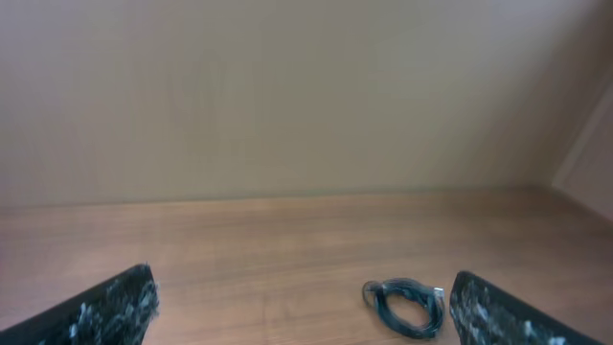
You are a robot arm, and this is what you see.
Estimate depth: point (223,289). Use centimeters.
50.8 cm.
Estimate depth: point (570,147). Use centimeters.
92.3 cm.
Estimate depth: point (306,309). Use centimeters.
49.3 cm.
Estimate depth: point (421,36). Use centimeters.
64.6 cm.
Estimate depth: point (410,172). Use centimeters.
82.8 cm.
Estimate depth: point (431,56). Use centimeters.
67.2 cm.
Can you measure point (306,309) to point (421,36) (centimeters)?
57.7 cm.
